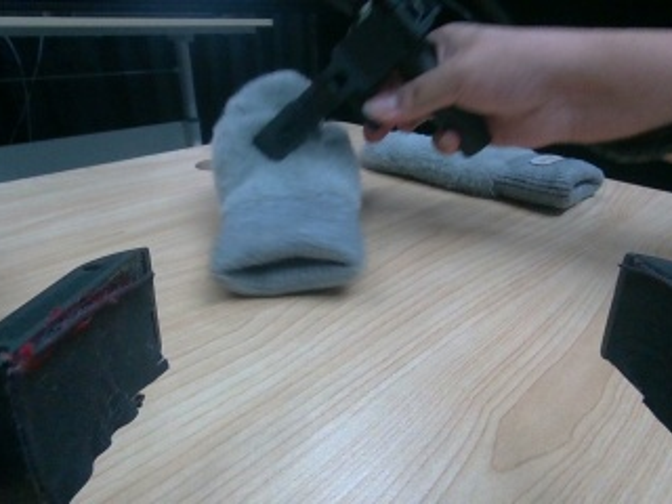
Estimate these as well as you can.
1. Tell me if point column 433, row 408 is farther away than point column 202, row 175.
No.
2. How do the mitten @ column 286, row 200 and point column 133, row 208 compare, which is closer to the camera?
The mitten @ column 286, row 200.
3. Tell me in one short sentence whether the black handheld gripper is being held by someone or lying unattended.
The black handheld gripper is being held in a person's hand.
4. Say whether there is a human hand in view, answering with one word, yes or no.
Yes
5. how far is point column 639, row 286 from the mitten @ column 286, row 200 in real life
0.21 m.
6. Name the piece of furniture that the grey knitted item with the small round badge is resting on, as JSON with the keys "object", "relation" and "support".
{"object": "grey knitted item with a small round badge", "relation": "on", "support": "wooden table"}
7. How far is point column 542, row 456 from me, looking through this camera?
0.16 m.
